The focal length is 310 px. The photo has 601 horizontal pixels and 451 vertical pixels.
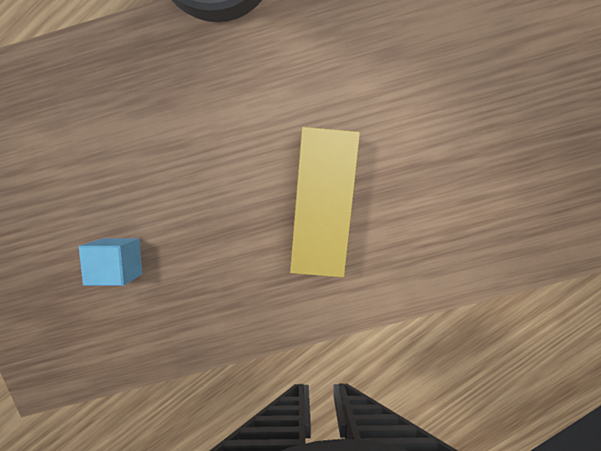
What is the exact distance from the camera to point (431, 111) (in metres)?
0.242

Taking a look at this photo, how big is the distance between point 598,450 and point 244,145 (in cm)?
170.2

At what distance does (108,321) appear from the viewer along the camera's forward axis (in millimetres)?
268

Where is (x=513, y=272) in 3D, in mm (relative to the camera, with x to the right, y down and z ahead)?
(178, 39, 262)

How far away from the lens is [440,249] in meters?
0.259

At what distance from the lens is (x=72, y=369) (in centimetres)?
27.5

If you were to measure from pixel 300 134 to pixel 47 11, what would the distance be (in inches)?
8.03

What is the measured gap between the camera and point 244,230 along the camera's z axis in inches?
10.08

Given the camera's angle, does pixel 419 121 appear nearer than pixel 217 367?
Yes

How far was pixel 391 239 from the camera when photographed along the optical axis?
0.258m

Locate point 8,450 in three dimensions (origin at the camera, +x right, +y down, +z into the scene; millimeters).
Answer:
(-268, 206, 288)

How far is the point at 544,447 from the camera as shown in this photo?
3.767 ft

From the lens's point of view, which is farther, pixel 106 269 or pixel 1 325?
pixel 1 325

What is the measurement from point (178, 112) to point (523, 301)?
1.058 ft

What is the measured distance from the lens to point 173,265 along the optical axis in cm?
26.1

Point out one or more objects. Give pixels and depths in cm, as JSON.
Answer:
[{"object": "block", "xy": [324, 201], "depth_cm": 22.1}, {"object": "cube", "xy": [110, 261], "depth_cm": 22.9}]

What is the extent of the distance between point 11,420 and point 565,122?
533 mm
